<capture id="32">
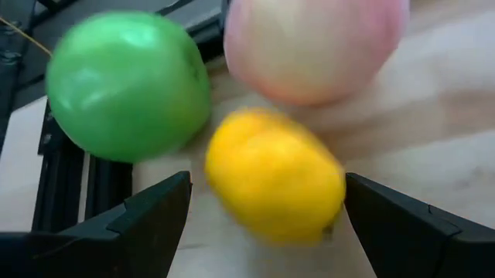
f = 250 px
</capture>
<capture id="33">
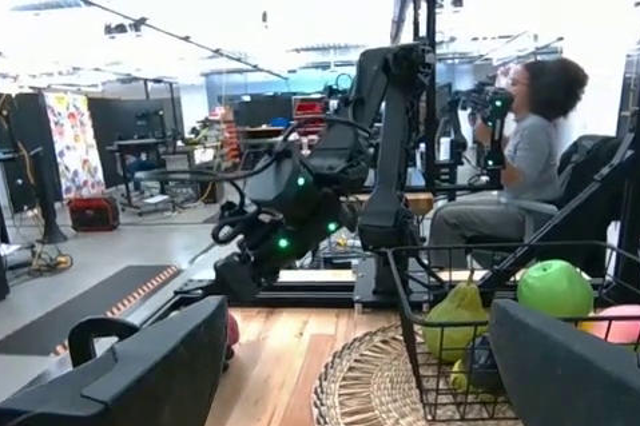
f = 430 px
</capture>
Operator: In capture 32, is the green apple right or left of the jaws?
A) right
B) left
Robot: B) left
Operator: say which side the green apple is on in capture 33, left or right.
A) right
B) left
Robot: A) right
